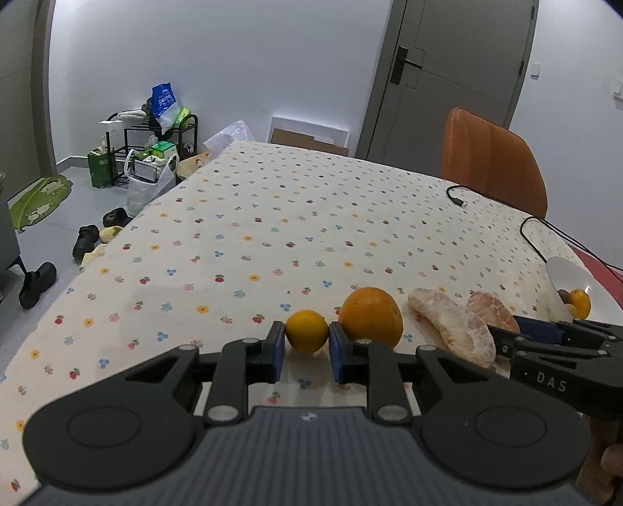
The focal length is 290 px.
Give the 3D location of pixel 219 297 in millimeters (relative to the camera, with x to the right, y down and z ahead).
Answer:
(-63, 26, 196)

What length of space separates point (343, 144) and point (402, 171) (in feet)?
4.041

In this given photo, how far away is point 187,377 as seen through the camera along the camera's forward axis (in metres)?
0.079

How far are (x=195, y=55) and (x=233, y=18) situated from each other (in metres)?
0.328

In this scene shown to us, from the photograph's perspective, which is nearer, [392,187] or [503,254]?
[503,254]

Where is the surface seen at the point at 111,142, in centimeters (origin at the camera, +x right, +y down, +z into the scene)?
(-137.2, -81.9, 154.9)

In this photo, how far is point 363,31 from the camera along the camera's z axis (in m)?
1.210

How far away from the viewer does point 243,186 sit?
1.101ft

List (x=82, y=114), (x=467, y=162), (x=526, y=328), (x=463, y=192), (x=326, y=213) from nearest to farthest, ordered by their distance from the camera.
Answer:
1. (x=526, y=328)
2. (x=326, y=213)
3. (x=463, y=192)
4. (x=467, y=162)
5. (x=82, y=114)

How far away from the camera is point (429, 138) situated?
1.532 metres

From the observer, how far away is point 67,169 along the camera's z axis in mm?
1814

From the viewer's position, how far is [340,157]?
48.6cm

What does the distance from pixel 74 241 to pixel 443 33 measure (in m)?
2.375

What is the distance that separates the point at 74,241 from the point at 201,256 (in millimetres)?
1580

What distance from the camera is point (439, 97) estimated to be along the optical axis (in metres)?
1.370

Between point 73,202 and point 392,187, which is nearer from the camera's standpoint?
point 392,187

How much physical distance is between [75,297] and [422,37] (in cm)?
180.8

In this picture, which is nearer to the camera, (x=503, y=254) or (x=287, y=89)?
(x=503, y=254)

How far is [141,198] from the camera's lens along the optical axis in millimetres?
1421

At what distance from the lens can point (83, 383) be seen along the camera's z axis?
0.119 meters

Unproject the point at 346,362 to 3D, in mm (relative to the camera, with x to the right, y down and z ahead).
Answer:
(14, 38, 103)

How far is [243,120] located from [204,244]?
63.72 inches

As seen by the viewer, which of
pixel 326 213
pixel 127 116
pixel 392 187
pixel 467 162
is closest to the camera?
pixel 326 213
